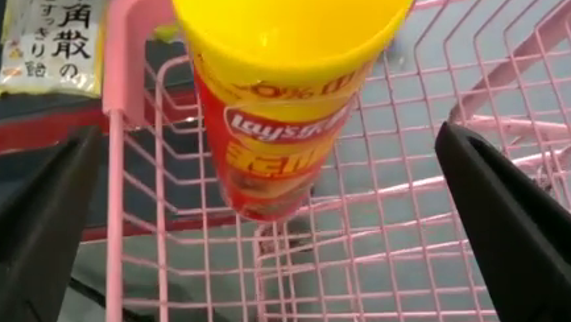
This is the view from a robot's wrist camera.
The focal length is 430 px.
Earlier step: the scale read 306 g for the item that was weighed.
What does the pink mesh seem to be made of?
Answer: Coated metal wire
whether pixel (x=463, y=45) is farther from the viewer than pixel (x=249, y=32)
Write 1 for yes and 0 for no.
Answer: 1
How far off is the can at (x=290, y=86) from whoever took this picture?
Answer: It's 4.7 inches away.
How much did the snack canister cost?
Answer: The photo doesn't show a price, so I can't tell what it cost.
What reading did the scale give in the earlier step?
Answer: The scale read 306 g.
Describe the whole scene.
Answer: A red snack container with a yellow lid is between the two dark jaws of a gripper, above pink wire mesh. A pale packet with Japanese writing lies in the upper left corner, and a grey surface shows through the mesh.
